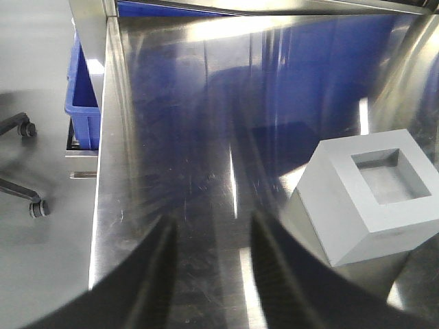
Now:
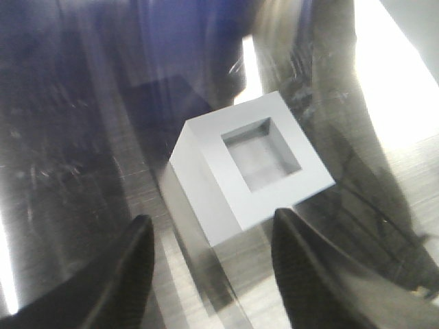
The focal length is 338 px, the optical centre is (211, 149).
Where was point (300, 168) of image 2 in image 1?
[430, 194]
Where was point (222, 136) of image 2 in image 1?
[353, 158]
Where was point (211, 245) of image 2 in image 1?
[332, 264]
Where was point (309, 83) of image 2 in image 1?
[436, 141]
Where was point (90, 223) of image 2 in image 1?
[227, 222]
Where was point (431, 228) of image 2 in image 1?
out of view
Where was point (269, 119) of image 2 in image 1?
[397, 150]
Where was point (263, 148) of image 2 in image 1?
[391, 176]
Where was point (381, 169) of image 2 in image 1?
out of view
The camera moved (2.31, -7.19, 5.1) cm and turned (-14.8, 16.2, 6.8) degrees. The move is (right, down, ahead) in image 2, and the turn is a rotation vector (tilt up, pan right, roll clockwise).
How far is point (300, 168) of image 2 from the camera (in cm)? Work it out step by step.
In image 1: (430, 194)
Lens distortion: small
Without the rotation = (430, 194) rotated by (14.8, -16.2, -6.8) degrees = (312, 88)
Shift in y = 88 − 168 = -80 px
Pixels from centre = 88 − 149 = -61 px
Depth = (focal length × move down − pixels from centre × move ahead) / shift = (338 × (-7.19) − (-61) × 5.1) / (-80) = (-2430.22 − (-311.1)) / (-80) = -2119.12 / (-80) = 26.5 cm
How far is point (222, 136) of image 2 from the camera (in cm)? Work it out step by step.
In image 1: (353, 158)
Lens distortion: small
Without the rotation = (353, 158) rotated by (14.8, -16.2, -6.8) degrees = (247, 61)
Shift in y = 61 − 136 = -75 px
Pixels from centre = 61 − 149 = -88 px
Depth = (focal length × move down − pixels from centre × move ahead) / shift = (338 × (-7.19) − (-88) × 5.1) / (-75) = (-2430.22 − (-448.8)) / (-75) = -1981.42 / (-75) = 26.4 cm
